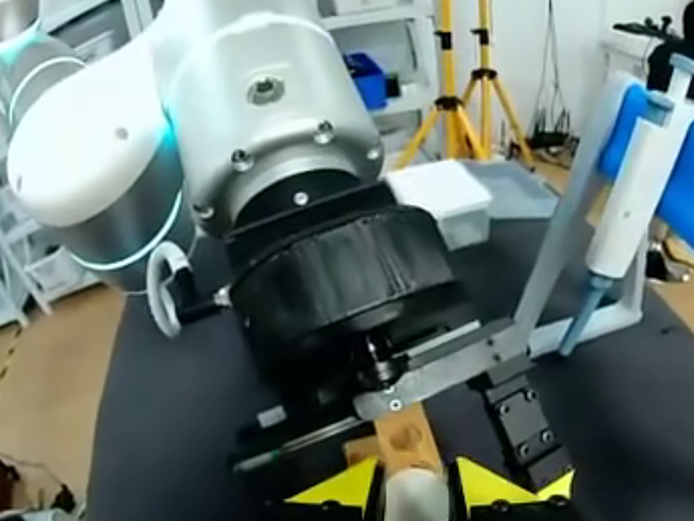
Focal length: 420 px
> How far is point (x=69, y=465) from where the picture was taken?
124.8 centimetres.
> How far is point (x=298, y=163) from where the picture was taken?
17.1 centimetres.
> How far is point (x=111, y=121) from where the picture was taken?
19.2 centimetres.
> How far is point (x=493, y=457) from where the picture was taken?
31.3 centimetres.
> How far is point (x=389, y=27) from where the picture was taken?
201.7 centimetres.
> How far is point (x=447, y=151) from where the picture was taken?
185.4 centimetres.
